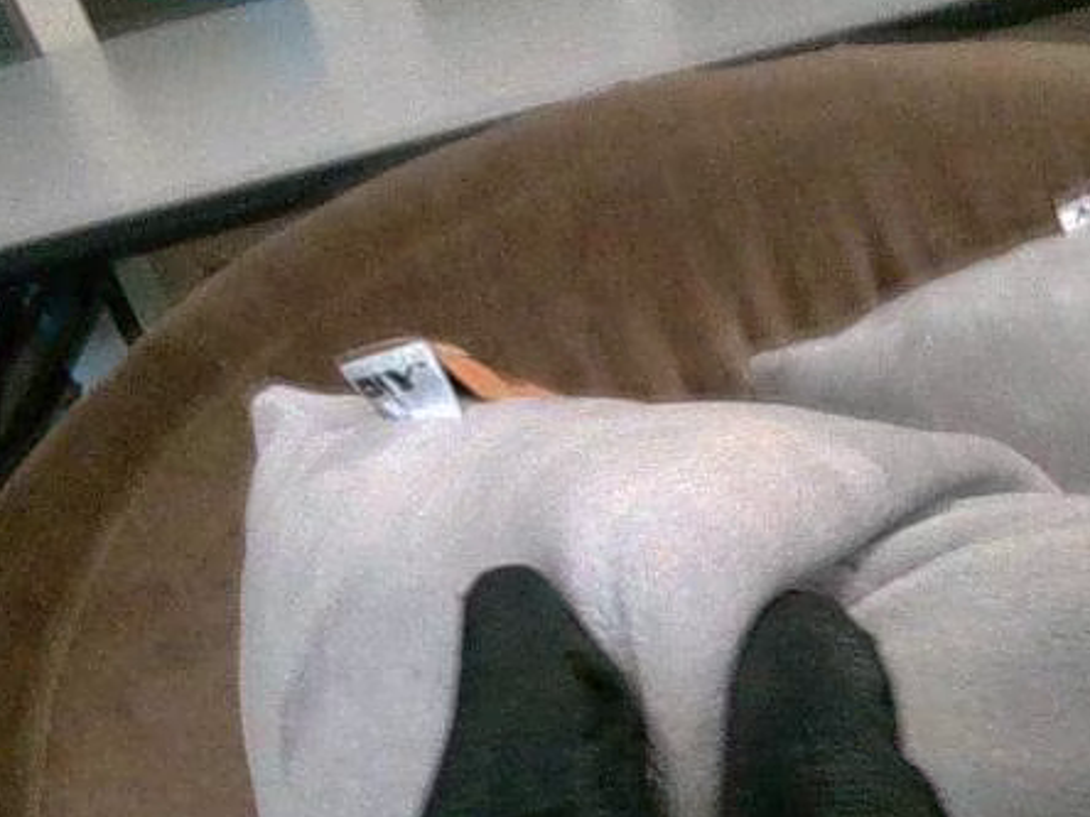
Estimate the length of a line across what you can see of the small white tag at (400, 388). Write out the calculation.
Physical size ≈ 1.4 cm
Opposite edges: (400, 344), (400, 418)
Size in pixels = 418 - 344 = 74 px
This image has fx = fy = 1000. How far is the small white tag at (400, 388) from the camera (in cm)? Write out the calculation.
Depth = focal length * physical size / size in pixels = 1000 * 1.4 / 74 = 18.9 cm
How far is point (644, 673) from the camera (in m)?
0.081
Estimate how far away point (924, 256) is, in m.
0.491
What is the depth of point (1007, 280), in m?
0.413
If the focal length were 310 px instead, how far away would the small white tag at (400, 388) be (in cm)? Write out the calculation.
Depth = focal length * physical size / size in pixels = 310 * 1.4 / 74 = 5.9 cm
